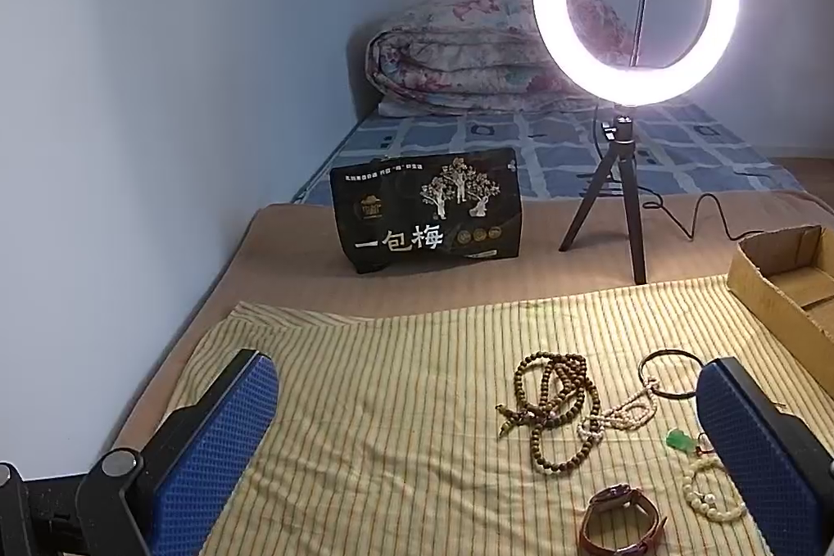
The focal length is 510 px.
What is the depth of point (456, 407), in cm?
43.6
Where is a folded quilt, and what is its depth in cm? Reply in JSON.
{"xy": [465, 57], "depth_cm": 131.9}
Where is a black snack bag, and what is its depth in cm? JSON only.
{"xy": [428, 209], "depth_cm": 63.1}
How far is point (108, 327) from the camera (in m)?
0.406
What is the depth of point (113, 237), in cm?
42.5
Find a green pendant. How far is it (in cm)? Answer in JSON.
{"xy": [680, 440], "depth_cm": 37.9}
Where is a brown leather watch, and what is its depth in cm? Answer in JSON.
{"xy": [621, 525], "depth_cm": 31.6}
